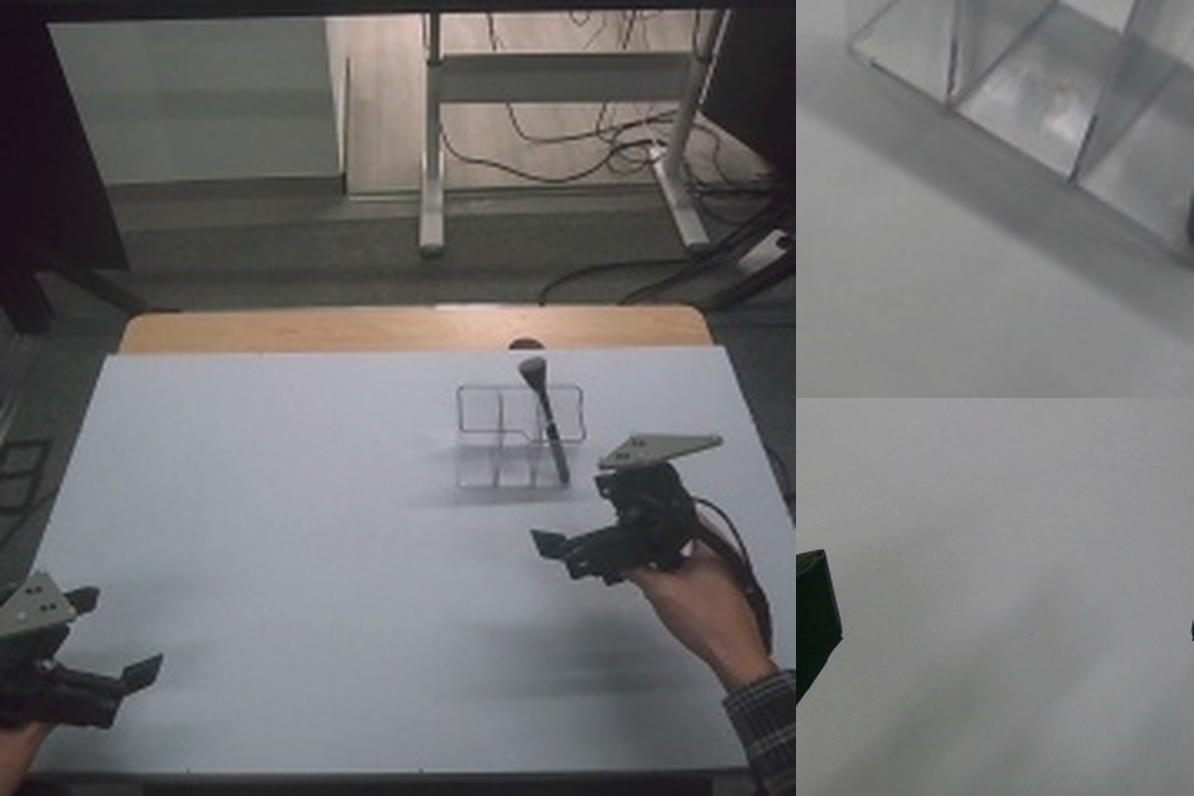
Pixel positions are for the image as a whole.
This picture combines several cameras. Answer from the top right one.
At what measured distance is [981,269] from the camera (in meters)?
0.209

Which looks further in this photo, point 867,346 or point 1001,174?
point 1001,174

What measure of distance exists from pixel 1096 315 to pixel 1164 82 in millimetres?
63

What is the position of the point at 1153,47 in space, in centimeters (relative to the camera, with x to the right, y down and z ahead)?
(3.0, -3.1, 16.9)

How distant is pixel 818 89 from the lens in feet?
0.771

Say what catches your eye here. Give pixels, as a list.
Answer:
- clear organizer (1100, 61)

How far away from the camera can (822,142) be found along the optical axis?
22.5cm

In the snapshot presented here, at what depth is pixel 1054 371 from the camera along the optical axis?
7.77 inches

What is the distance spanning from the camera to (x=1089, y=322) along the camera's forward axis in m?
0.205

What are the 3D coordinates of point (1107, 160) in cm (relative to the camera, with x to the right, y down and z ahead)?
(2.6, -1.0, 20.6)

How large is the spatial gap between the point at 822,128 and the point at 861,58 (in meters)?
0.029

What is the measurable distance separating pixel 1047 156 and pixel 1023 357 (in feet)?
0.185

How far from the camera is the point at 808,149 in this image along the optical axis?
22.3cm

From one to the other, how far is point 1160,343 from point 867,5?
118 millimetres

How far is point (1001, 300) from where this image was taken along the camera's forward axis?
0.673 feet

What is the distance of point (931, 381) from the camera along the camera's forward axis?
192 millimetres

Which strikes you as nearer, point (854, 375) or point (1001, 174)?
point (854, 375)
